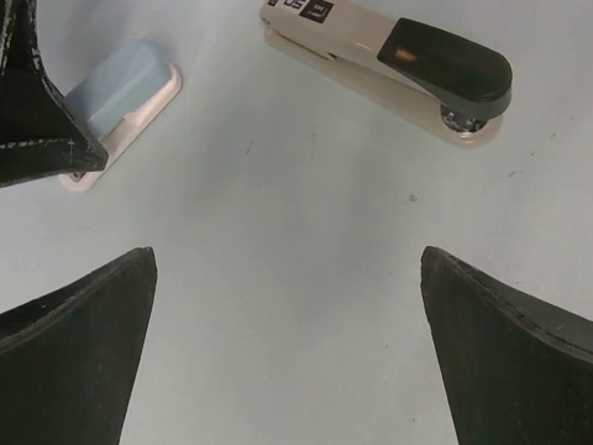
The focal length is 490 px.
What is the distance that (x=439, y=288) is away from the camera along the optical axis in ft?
0.436

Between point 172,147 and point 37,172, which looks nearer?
point 37,172

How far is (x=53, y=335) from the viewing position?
0.286ft

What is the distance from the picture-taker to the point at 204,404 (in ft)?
0.972

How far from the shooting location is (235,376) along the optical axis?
295 millimetres

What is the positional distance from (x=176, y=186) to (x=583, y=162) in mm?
244

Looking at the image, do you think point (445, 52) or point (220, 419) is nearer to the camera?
point (445, 52)

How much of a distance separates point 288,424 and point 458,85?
210mm

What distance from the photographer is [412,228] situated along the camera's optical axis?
28.3 cm

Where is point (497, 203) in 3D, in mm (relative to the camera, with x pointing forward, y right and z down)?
(276, 114, -12)

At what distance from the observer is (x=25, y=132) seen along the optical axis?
0.787 ft

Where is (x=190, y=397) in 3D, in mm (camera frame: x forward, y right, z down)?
(298, -66, 107)

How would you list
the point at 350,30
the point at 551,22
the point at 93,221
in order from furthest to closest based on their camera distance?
1. the point at 93,221
2. the point at 551,22
3. the point at 350,30

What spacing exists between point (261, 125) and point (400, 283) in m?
0.130

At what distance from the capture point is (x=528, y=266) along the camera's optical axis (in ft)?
0.886

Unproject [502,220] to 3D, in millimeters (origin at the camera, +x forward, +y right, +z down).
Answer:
(274, 116, -2)

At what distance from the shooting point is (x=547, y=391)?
0.256 feet

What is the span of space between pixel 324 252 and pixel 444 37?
5.32 inches

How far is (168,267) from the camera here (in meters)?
0.308

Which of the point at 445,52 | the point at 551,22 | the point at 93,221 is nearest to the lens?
the point at 445,52

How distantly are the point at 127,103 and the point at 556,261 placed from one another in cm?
27.2

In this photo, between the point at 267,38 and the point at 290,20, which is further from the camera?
the point at 267,38

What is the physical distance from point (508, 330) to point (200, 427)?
9.83 inches
